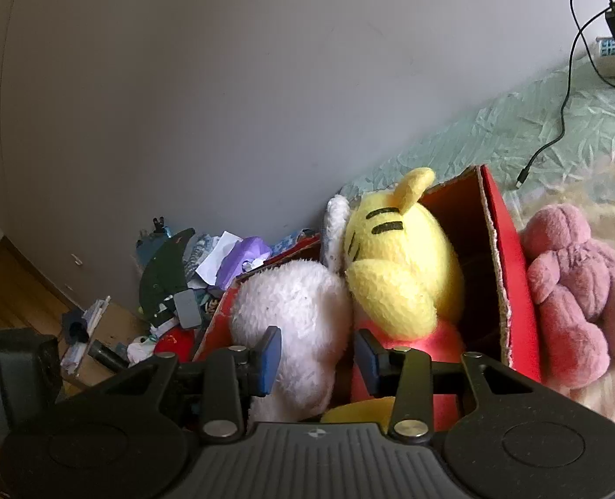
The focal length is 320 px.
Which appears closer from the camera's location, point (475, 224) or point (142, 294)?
point (475, 224)

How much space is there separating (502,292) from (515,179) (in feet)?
0.962

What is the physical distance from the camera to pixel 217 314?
0.342m

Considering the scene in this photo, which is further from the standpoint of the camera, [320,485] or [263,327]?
[263,327]

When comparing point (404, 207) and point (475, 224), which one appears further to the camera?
point (475, 224)

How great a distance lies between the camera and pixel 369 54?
50.5 cm

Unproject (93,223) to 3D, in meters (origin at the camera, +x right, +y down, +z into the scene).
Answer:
(-0.893, -0.109, 1.144)

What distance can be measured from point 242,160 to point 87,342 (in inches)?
34.30

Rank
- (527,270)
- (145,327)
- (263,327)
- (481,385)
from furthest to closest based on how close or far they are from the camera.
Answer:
1. (145,327)
2. (527,270)
3. (263,327)
4. (481,385)

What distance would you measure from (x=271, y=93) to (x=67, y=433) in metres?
0.672

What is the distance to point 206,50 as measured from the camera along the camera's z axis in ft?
1.866

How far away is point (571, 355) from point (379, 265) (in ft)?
0.440

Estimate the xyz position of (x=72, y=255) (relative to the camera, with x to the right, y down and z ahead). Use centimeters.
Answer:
(-127.9, 2.7, 143.5)

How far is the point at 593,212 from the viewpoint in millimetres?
220

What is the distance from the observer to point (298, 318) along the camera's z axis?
6.65 inches

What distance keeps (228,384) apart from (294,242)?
0.645 m

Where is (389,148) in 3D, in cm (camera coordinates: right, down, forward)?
(16.5, -20.6, 62.8)

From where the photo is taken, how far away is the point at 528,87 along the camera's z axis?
1.399ft

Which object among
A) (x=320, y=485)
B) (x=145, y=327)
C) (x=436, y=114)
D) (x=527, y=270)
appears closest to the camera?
(x=320, y=485)

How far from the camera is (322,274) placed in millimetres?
185

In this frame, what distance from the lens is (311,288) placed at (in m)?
0.176

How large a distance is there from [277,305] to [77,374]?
1.173m

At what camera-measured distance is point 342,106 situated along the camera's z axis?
59.5 cm
